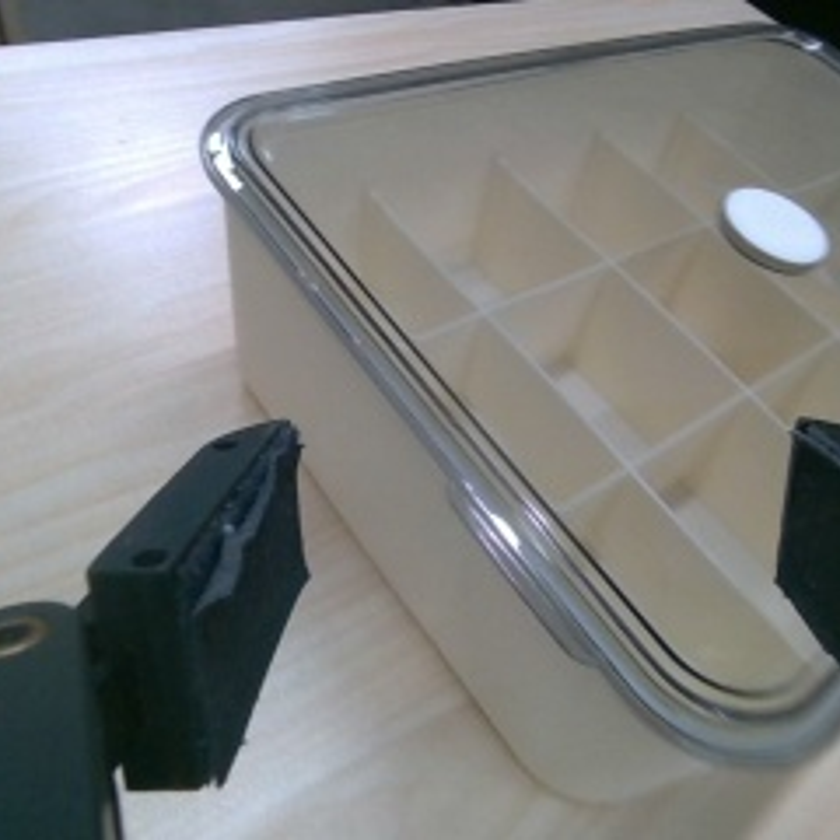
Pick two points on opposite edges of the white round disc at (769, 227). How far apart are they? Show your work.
True span ≈ 3.4 cm
Opposite edges: (725, 198), (818, 260)
Span in pixels = √((818 - 725)² + (260 - 198)²) = 112 px
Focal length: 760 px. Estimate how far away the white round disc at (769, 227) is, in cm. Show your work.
Depth = focal length × true span / span in pixels = 760 × 3.4 / 112 = 23.1 cm
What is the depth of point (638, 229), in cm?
30.6
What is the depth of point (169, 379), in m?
0.24
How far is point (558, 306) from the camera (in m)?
0.25
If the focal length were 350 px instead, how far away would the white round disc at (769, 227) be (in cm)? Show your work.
Depth = focal length × true span / span in pixels = 350 × 3.4 / 112 = 10.6 cm
